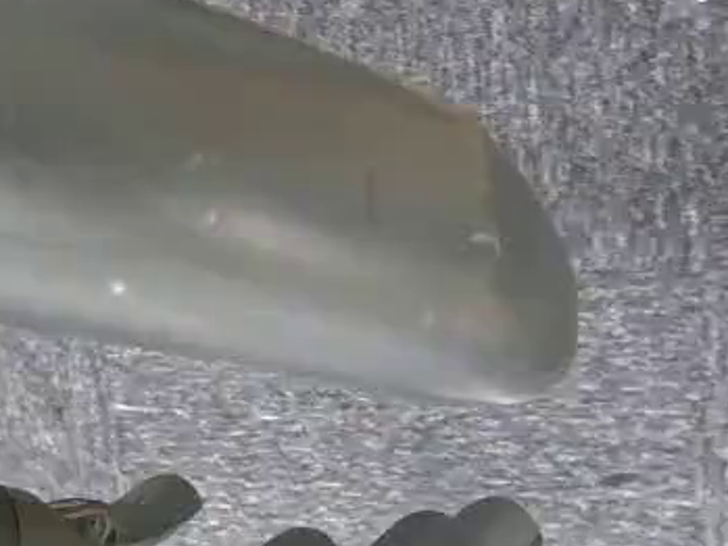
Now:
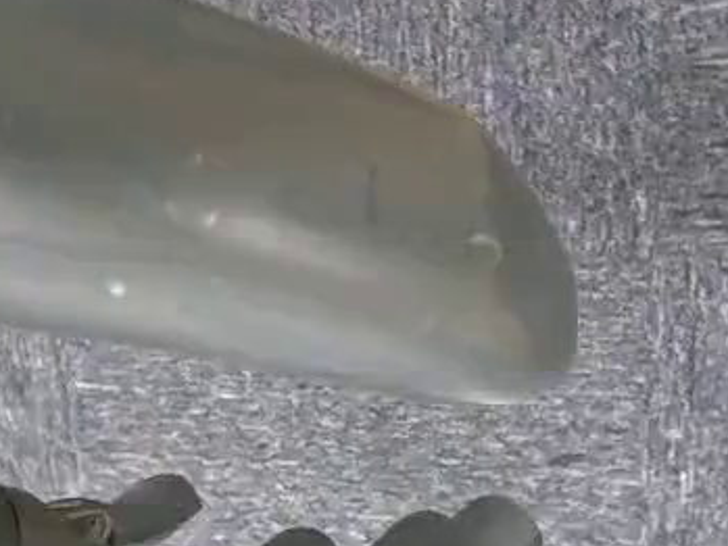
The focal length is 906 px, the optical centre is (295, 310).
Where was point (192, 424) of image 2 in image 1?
[234, 446]
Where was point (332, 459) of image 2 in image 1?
[376, 480]
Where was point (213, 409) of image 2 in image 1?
[255, 431]
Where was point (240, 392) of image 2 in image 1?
[282, 413]
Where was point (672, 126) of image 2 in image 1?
[724, 137]
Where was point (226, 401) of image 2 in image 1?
[268, 422]
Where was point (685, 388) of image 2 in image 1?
out of view
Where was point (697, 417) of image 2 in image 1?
out of view
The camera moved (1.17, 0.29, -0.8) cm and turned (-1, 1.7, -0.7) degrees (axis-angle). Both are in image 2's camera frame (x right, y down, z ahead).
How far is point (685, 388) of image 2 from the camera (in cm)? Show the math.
Match in image 1: out of view, so can't triangulate
Estimated depth ≈ 63.1 cm
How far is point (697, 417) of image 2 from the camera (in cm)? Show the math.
Match in image 1: out of view, so can't triangulate
Estimated depth ≈ 63.4 cm
